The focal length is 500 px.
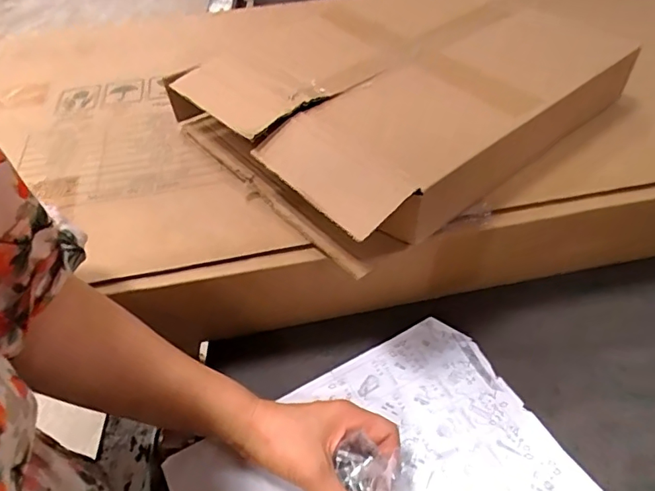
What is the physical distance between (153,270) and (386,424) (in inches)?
8.91

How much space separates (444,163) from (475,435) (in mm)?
233

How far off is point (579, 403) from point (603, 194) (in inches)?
7.29

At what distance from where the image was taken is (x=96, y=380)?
0.373 m

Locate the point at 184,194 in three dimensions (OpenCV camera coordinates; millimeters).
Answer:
(-137, -49, 482)

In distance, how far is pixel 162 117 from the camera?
57.9 centimetres

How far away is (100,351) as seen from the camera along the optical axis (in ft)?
1.223

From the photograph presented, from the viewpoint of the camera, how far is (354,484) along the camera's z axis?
36.7cm

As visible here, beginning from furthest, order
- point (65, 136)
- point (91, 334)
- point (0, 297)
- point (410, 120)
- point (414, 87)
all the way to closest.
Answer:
point (65, 136) > point (414, 87) > point (410, 120) > point (91, 334) > point (0, 297)

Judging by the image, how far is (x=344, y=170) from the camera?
0.390 metres

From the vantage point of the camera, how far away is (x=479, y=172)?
397mm

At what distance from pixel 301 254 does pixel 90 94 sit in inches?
15.33

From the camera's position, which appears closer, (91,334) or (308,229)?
(91,334)

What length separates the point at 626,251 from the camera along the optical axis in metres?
0.493

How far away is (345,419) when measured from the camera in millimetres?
375

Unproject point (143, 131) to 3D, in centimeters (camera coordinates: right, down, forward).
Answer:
(-20.6, -12.8, 56.5)

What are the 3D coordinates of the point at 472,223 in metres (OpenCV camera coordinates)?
(0.127, -0.019, 0.435)

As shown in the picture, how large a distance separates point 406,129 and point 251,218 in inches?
6.20

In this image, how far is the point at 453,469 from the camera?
0.404 metres

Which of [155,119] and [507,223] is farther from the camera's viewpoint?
[155,119]

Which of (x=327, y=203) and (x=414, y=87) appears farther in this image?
(x=414, y=87)

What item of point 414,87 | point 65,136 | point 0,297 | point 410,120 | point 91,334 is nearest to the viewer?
point 0,297

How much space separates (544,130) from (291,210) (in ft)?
0.757
